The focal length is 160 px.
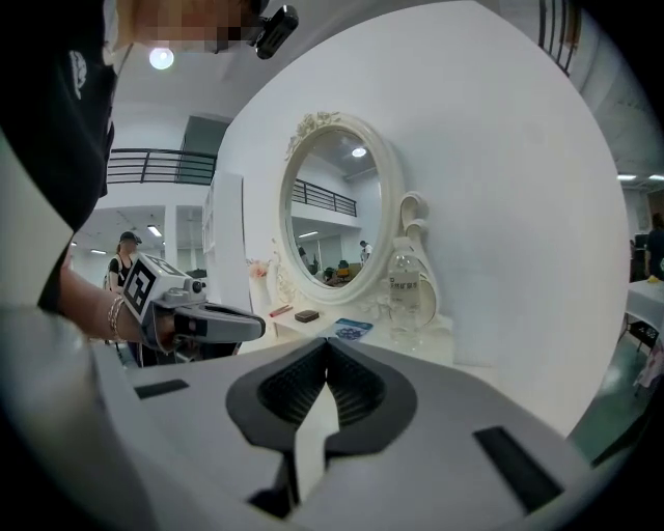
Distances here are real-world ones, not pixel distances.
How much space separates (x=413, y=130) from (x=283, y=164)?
52.1 cm

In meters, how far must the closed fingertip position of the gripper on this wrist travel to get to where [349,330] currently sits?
0.328

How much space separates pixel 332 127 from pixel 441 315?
0.648 metres

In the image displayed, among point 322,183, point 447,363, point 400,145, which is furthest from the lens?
point 322,183

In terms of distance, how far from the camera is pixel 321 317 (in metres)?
0.527

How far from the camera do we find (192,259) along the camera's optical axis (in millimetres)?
3027

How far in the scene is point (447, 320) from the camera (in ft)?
0.991

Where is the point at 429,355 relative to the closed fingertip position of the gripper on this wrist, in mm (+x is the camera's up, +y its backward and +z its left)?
(-129, -145, -196)

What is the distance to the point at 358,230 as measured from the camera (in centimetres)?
45.7

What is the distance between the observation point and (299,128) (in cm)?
49.2

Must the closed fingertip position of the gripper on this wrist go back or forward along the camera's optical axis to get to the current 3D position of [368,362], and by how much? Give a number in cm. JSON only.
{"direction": "back", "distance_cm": 3.2}

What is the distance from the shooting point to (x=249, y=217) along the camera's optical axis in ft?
3.664

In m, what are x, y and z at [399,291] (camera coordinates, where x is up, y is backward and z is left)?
(-0.056, -0.278, -0.127)

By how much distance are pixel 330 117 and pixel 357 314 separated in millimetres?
646

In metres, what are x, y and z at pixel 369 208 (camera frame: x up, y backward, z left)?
(0.149, -0.421, -0.106)

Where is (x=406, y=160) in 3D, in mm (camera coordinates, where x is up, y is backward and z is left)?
(261, -339, -190)

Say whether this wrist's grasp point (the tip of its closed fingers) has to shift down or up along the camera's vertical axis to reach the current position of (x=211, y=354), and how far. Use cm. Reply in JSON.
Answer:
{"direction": "down", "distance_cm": 7.6}

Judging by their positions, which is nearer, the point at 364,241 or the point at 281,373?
the point at 281,373

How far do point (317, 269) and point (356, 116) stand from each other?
20.77 inches

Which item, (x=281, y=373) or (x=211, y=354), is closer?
(x=281, y=373)

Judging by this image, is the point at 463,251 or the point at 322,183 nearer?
the point at 463,251

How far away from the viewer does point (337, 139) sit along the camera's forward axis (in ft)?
1.506

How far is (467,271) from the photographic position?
29.1cm

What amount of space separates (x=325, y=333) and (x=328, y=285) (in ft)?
0.607

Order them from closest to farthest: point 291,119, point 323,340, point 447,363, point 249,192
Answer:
point 323,340 → point 447,363 → point 291,119 → point 249,192

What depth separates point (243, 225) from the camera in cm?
122.8

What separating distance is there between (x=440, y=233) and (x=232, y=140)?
2500 millimetres
